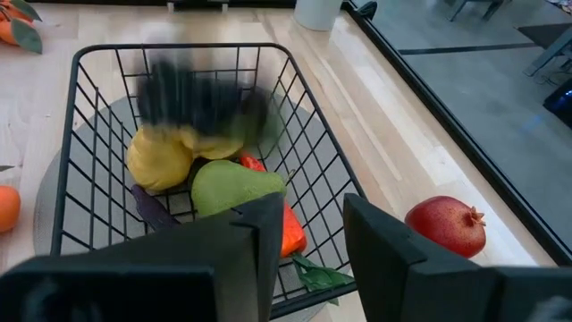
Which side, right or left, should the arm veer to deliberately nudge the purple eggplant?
Left.

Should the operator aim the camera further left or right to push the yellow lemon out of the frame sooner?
Right.

